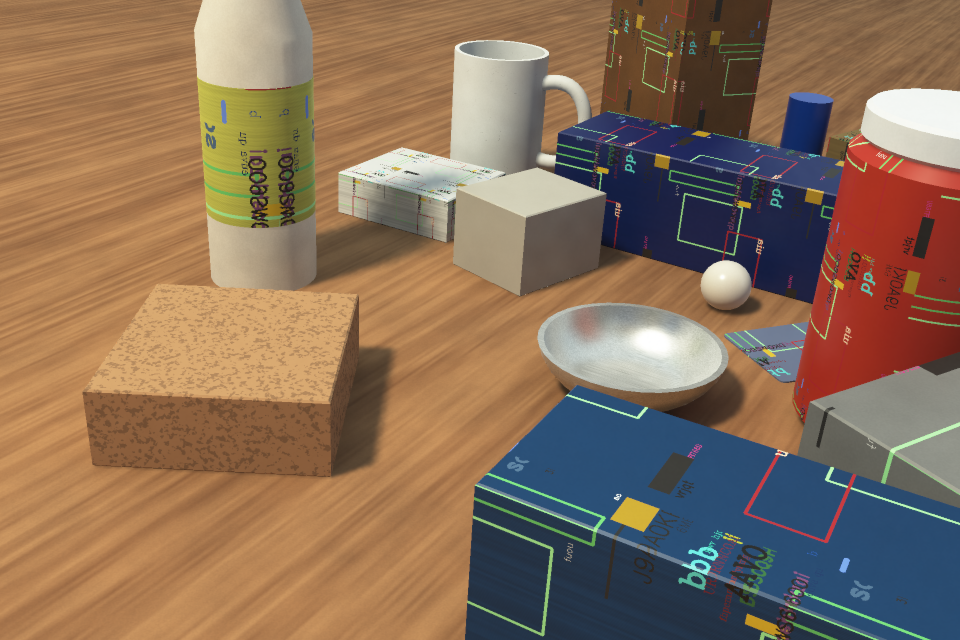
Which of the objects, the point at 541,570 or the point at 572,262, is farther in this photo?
the point at 572,262

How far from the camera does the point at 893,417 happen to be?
0.341 m

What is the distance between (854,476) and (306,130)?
1.126 feet

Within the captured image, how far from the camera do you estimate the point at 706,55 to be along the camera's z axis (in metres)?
0.669

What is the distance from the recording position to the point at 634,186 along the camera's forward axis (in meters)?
0.630

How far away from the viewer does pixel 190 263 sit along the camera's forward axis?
1.962ft

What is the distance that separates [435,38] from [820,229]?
74.1cm

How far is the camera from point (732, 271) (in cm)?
56.6

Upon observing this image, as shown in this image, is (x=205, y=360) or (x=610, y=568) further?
(x=205, y=360)

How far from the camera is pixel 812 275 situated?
58.8 cm

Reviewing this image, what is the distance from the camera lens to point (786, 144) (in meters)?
0.718

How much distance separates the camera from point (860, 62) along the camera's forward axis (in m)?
1.225

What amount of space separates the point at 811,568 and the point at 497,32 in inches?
42.67

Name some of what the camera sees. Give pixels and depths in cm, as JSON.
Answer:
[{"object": "box", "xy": [227, 382], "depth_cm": 41.0}, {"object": "bowl", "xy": [633, 353], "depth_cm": 51.6}]

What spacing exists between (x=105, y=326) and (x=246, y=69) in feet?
0.490

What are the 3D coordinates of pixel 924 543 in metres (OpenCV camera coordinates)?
(0.124, 0.062, 0.285)

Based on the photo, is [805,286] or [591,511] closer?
[591,511]

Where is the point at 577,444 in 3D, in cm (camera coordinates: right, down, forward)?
(3.1, 3.9, 32.0)
